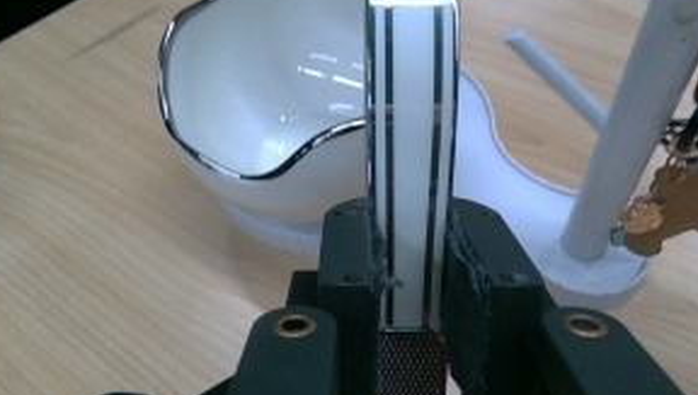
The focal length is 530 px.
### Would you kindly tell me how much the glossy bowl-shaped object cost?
I'm sorry, but I can't tell its price from the photo.

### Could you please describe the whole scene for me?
A dark gripper is holding a white striped piece with shiny edges above a light wood-grain surface. Behind it is a glossy white bowl-like object with a wavy silver rim, next to a pale curved base with an upright post. Small brown and coppery pieces are visible near the post at the right edge.

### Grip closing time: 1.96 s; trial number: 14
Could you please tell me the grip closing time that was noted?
The noted grip closing time is 1.96 s.

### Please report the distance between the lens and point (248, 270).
Roughly 262 mm

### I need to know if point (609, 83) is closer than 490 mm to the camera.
Yes

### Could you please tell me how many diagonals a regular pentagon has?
A regular pentagon has five diagonals.

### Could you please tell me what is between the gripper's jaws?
The gripper is holding a white, upright rectangular object with shiny metallic edges and dark lengthwise stripes.

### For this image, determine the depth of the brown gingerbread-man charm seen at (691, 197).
Roughly 196 mm

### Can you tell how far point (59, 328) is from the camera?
Roughly 251 mm

